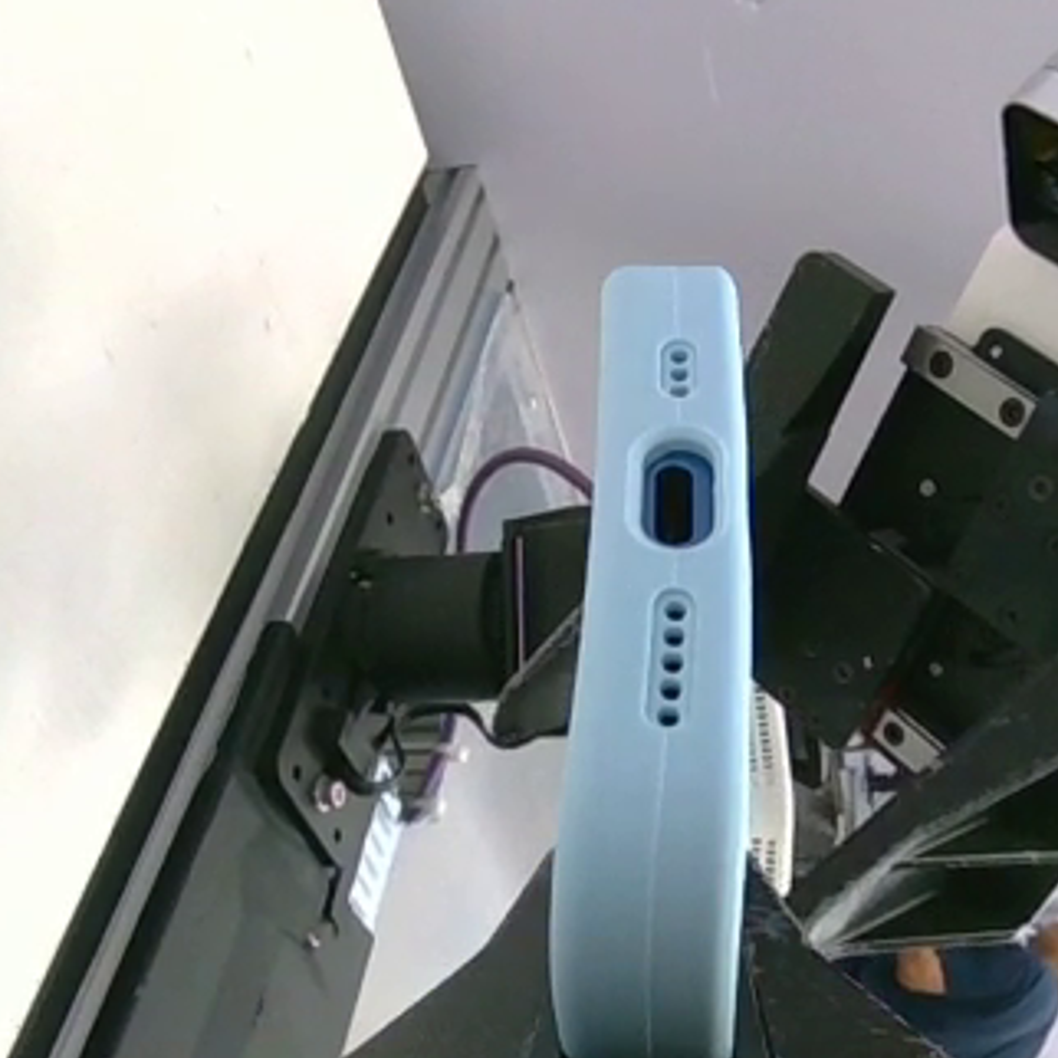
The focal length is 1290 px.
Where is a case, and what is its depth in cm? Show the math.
Location: (652, 734)
Edges: (563, 817), (746, 828)
Apparent span = sqrt((746 - 563)^2 + (828 - 817)^2) = 183 px
Real span: about 1.2 cm
Depth = focal length * real span / apparent span = 1290 * 1.2 / 183 = 8.5 cm
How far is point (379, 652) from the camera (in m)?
0.51
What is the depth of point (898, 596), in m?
0.28
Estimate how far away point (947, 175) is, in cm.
68.0
